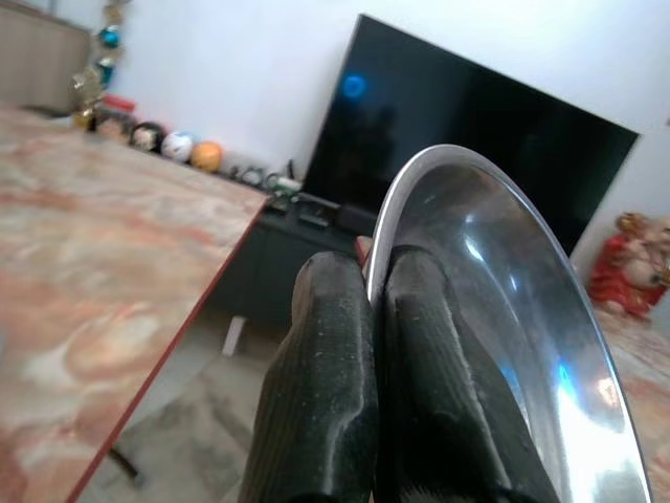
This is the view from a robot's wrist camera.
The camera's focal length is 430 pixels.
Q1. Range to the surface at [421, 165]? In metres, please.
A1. 0.13 metres

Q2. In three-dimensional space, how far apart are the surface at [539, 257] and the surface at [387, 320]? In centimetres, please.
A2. 15 centimetres

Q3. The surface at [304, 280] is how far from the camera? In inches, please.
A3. 3 inches

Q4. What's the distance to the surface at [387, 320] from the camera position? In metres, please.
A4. 0.08 metres

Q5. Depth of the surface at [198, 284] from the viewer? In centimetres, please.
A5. 47 centimetres

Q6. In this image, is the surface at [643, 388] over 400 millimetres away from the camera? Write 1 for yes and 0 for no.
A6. 1

